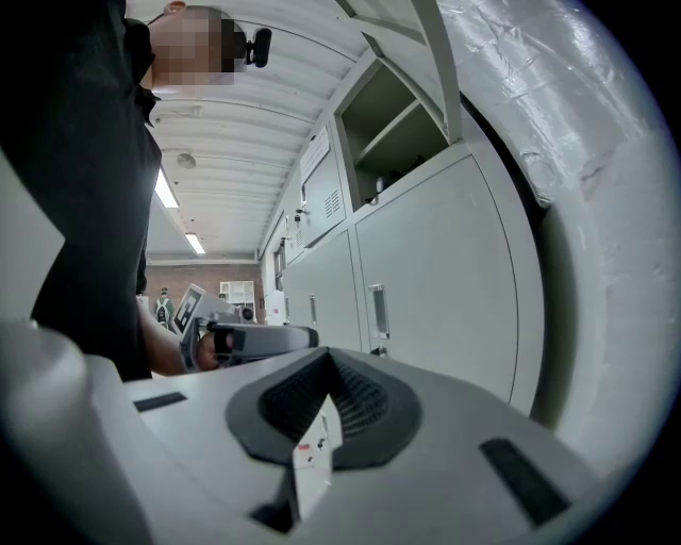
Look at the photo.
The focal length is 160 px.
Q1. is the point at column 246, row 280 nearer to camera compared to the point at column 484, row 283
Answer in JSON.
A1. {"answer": false}

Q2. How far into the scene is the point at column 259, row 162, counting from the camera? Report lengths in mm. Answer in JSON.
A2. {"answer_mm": 1696}

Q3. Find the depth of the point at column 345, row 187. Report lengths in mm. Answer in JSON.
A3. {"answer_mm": 401}

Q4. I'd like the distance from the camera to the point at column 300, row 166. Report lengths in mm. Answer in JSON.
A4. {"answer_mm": 655}

